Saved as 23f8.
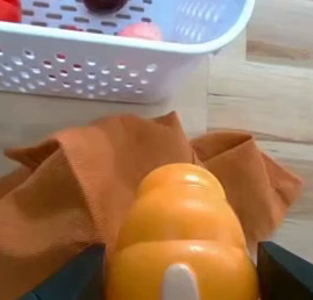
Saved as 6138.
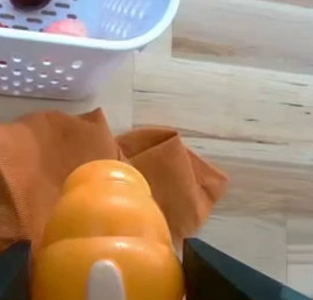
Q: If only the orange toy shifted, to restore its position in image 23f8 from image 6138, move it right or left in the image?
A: right
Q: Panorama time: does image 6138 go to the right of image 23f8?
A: yes
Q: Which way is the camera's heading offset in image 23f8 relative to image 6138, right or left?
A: left
